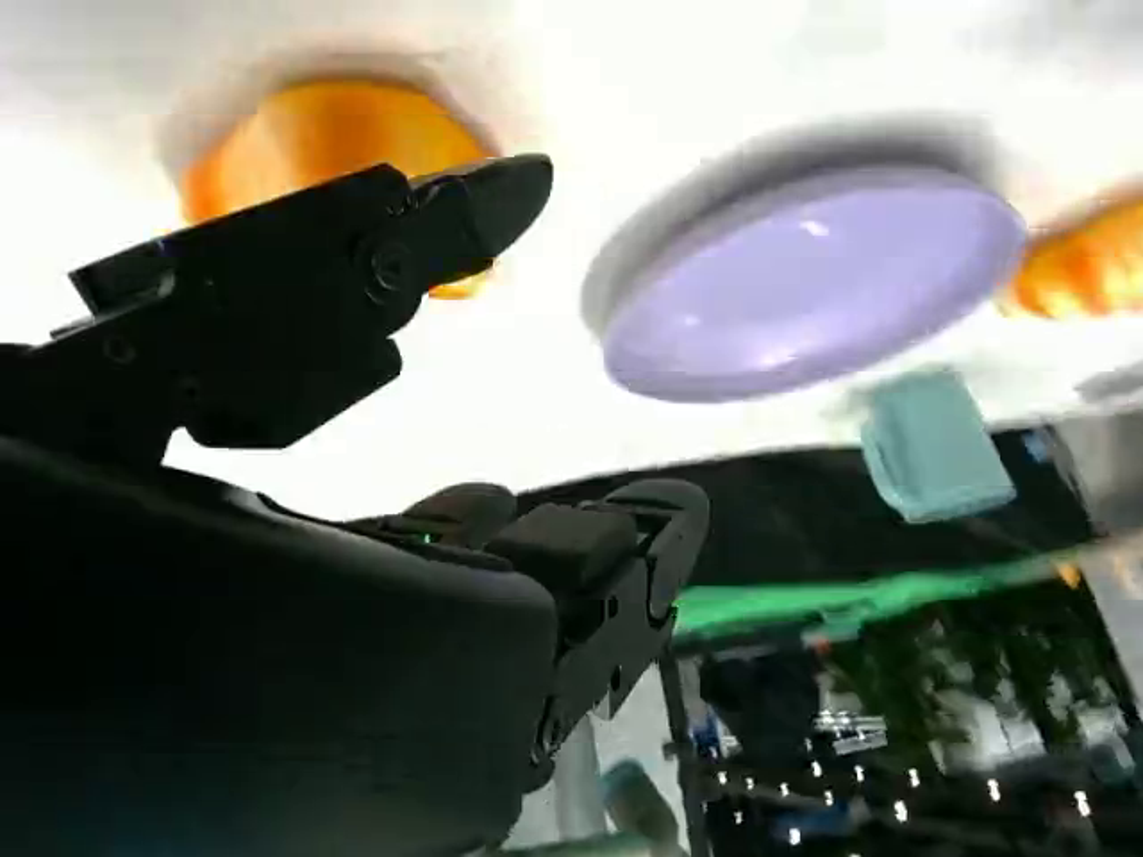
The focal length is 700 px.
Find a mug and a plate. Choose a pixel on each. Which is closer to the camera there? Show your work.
Mug: at (929, 447), depth ≈ 51.4 cm
Plate: at (802, 288), depth ≈ 36.0 cm
Depths: 36.0 < 51.4
Closer to the camera: plate
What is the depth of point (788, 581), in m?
0.92
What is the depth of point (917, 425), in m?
0.52
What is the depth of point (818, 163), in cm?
26.9
